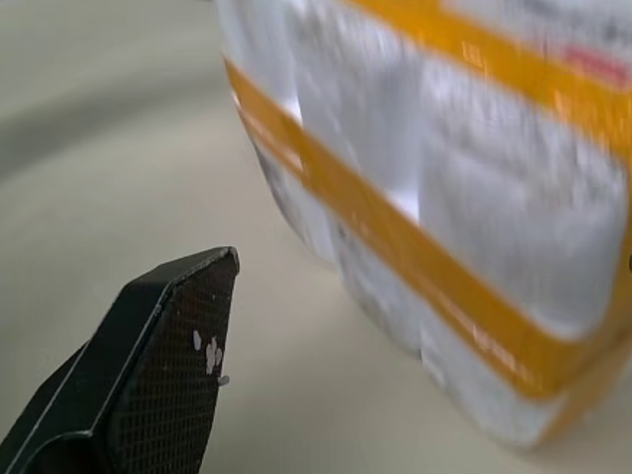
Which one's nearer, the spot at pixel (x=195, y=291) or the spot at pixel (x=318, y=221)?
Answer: The spot at pixel (x=195, y=291) is nearer the lens.
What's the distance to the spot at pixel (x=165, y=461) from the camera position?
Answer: The spot at pixel (x=165, y=461) sits about 2.8 inches away.
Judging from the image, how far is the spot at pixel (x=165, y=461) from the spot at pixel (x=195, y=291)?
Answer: It comes to 0.9 inches.
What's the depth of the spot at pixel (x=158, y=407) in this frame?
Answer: The depth is 2.7 inches.
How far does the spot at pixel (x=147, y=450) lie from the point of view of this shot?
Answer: It's about 2.6 inches away.
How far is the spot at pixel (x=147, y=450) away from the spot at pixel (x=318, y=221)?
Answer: About 10.8 inches.
